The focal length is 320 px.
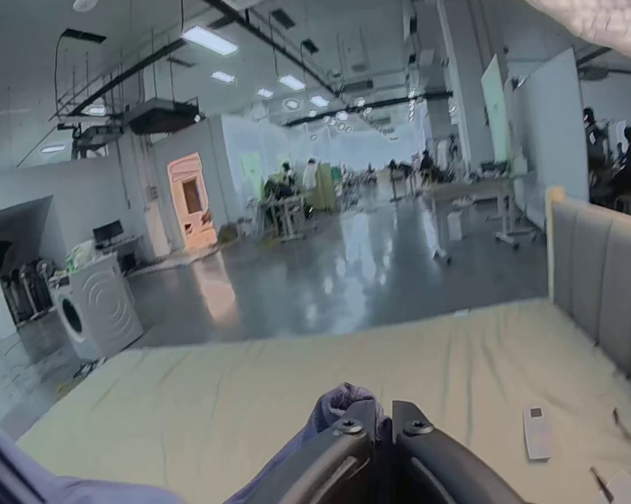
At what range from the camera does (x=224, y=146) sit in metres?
7.364

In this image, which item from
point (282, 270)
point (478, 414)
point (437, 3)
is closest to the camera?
point (478, 414)

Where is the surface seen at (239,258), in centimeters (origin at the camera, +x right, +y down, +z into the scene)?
(-132.7, 10.8, 553.1)

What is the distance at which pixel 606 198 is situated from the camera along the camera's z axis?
8.795 ft

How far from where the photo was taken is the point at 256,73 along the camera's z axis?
24.573 ft

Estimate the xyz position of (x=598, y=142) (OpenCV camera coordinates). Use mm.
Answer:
(3856, -1656, 3126)

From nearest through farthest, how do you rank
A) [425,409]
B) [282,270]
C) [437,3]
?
[425,409], [282,270], [437,3]

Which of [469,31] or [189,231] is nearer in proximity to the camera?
[469,31]

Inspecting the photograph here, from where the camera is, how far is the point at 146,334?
119.72 inches

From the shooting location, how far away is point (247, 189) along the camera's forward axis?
794.4 cm

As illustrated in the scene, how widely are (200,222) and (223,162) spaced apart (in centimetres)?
169.8

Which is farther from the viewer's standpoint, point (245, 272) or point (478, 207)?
point (478, 207)

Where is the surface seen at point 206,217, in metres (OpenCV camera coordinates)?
(-2.836, -0.893, 8.097)

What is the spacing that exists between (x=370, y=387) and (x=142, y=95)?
29.924 ft

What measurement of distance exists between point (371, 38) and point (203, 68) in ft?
14.490

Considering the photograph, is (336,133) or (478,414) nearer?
(478,414)

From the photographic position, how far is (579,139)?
1.803 metres

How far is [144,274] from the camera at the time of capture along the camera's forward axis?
6565 millimetres

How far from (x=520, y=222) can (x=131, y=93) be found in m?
8.933

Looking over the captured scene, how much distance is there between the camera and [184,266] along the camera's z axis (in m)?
6.229

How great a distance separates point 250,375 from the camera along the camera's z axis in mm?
985

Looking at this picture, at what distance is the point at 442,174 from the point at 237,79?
569.5 centimetres

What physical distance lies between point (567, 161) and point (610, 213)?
223.1 centimetres
